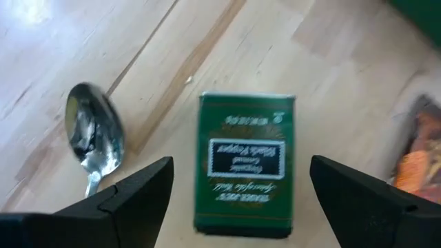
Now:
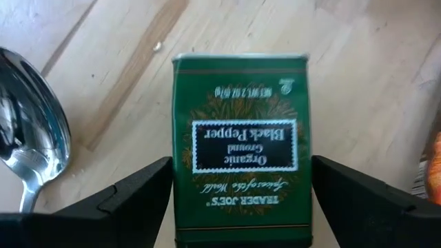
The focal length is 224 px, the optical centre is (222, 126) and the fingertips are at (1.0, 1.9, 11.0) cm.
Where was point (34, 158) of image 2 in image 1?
[99, 158]
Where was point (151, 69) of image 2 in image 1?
[183, 95]
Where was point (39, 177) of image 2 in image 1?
[101, 171]
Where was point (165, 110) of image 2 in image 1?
[193, 126]
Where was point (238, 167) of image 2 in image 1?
[240, 173]
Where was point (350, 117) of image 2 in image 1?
[335, 139]
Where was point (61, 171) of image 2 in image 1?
[115, 168]
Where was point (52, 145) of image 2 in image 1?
[112, 149]
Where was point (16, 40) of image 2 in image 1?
[89, 71]
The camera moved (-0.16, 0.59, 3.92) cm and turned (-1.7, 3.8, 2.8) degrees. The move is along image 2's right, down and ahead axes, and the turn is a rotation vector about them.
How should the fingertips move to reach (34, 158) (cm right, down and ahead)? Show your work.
Same point in image 1: (99, 158)
Lens distortion: small
With the camera's turn undone = (99, 158) rotated by (1.7, -3.8, -2.8) degrees = (81, 159)
Parallax in x = 81 − 34 = 47 px
Pixels from centre = 81 − 222 = -141 px
Depth = (focal length × move right − pixels from centre × move ahead) ÷ parallax = (224 × (-0.16) − (-141) × 3.92) ÷ 47 = (-35.84 − (-552.72)) ÷ 47 = 516.88 ÷ 47 = 11.0 cm
Right of the camera ≈ -9.4 cm
Down from the camera ≈ 1.6 cm
From the fingertips = (right, down, depth) − fingertips = (-9.4, 1.6, 11.0) − (1.0, 1.9, 11.0) = (-10.4, -0.3, 0.0) cm
Between the fingers? no
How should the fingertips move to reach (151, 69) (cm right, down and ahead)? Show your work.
Same point in image 1: (183, 95)
Lens distortion: small
With the camera's turn undone = (183, 95) rotated by (1.7, -3.8, -2.8) degrees = (166, 90)
Parallax in y = 90 − 69 = 21 px
Pixels from centre = 90 − 126 = -36 px
Depth = (focal length × move down − pixels from centre × move ahead) ÷ parallax = (224 × 0.59 − (-36) × 3.92) ÷ 21 = (132.16 − (-141.12)) ÷ 21 = 273.28 ÷ 21 = 13.0 cm
Right of the camera = (x − centre x) × depth ÷ focal length = (151 − 222) × 13.0 ÷ 224 = -4.1 cm
Down from the camera = (y − centre y) × depth ÷ focal length = (69 − 126) × 13.0 ÷ 224 = -3.3 cm
From the fingertips = (right, down, depth) − fingertips = (-4.1, -3.3, 13.0) − (1.0, 1.9, 11.0) = (-5.1, -5.2, 2.0) cm
Between the fingers? no
